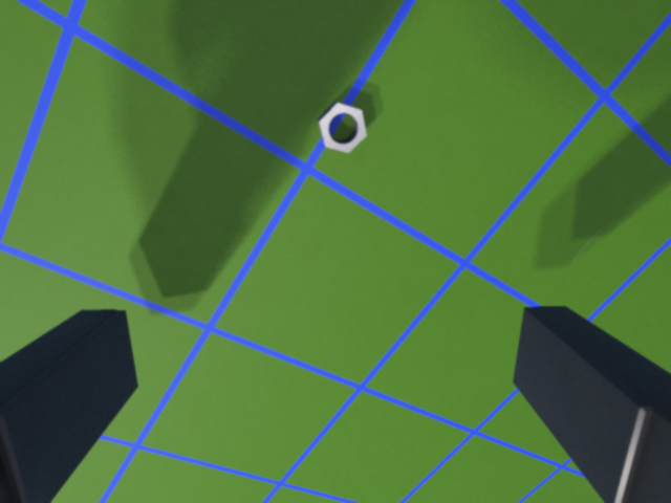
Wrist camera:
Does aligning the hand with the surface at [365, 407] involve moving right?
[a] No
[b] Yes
[b] Yes
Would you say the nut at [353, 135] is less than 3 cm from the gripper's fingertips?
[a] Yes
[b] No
[b] No
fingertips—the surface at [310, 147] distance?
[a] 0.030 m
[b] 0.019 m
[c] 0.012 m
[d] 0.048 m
[d] 0.048 m
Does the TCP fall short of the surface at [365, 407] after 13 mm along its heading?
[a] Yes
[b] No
[a] Yes
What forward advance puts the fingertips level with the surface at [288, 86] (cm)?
1.0 cm
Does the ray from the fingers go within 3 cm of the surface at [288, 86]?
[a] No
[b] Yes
[a] No
